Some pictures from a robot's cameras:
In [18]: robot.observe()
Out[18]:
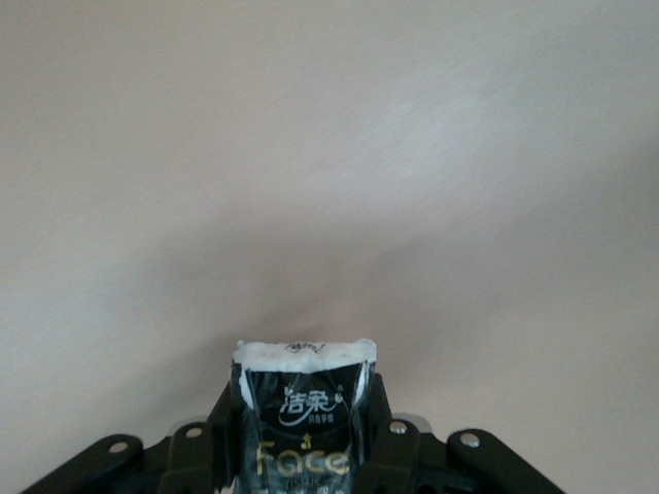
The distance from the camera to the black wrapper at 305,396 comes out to 13.5 centimeters.
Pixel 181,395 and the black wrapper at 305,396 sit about 12.6 centimeters from each other.
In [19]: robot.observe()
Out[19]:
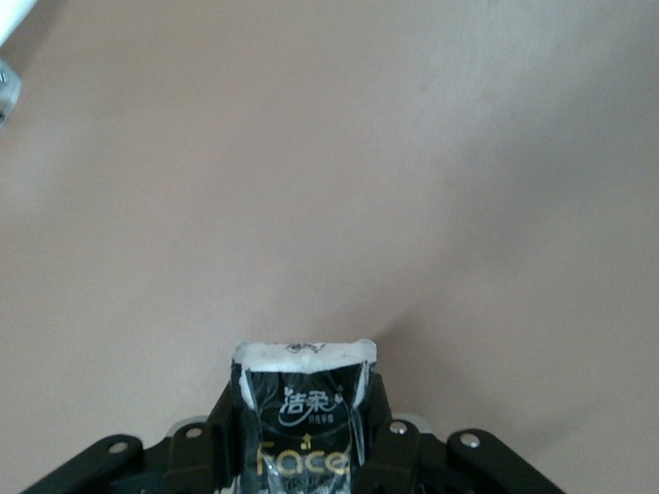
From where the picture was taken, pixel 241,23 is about 31.9 centimeters away.
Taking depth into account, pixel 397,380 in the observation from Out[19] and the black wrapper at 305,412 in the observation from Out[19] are 22.1 centimeters apart.
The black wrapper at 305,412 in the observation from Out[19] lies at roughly 13.5 centimeters from the camera.
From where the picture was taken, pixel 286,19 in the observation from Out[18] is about 20.3 centimeters away.
